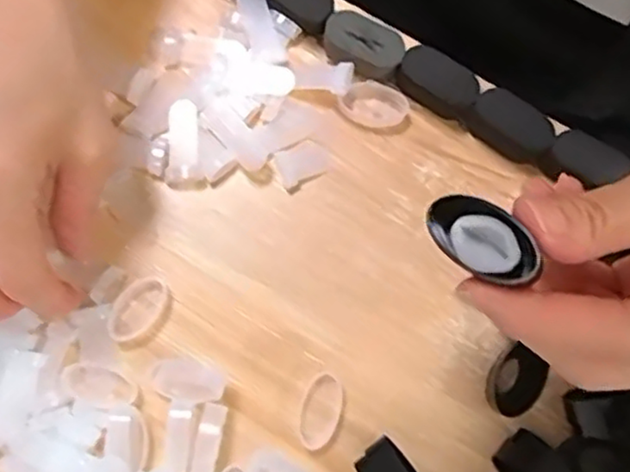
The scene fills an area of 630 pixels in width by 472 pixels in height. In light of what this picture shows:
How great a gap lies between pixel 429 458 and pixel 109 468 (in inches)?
5.34

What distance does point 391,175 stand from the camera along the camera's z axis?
0.31 meters

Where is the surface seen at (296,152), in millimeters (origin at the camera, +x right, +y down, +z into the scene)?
(-9, -40, 312)

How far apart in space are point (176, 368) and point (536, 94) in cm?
24.1

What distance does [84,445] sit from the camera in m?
0.28

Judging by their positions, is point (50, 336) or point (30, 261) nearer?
point (30, 261)

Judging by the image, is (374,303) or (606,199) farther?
(374,303)

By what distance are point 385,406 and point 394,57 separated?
0.16 meters

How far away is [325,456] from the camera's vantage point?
284mm

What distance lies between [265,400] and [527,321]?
0.14 meters

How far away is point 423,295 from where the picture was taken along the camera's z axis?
0.30 metres

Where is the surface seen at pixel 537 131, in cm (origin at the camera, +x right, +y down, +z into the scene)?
(9.9, -4.7, 30.1)

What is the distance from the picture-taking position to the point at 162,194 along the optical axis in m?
0.31

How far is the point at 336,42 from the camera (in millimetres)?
308

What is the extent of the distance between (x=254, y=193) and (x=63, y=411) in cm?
12.9

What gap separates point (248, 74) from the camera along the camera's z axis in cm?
31.6

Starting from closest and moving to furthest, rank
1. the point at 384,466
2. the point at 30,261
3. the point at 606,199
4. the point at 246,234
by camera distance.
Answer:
1. the point at 606,199
2. the point at 30,261
3. the point at 384,466
4. the point at 246,234

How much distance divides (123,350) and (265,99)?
0.434 feet

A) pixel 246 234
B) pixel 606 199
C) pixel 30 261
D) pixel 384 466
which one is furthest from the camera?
pixel 246 234

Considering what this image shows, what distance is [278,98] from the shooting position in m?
0.31

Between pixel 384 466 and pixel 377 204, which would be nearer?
pixel 384 466

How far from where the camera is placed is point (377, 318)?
0.990 feet

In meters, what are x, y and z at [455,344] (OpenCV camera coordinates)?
(0.063, 0.048, 0.300)
